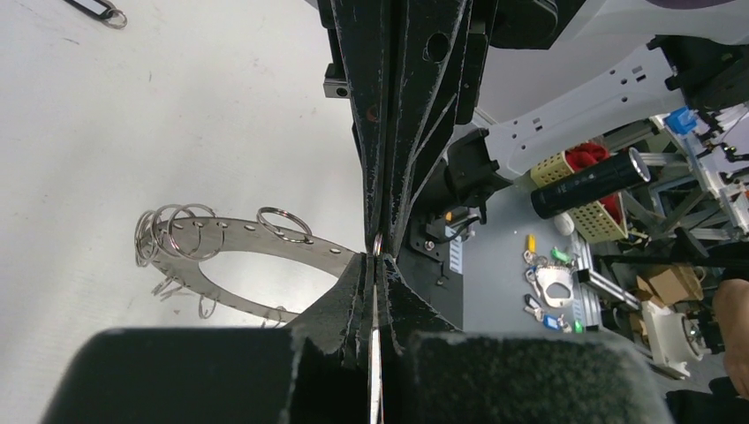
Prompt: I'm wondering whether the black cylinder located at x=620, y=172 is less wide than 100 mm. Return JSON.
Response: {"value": true}

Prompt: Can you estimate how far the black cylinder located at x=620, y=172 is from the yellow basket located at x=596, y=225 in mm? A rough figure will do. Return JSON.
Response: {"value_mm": 232}

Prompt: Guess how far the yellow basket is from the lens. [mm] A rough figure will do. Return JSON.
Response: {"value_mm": 897}

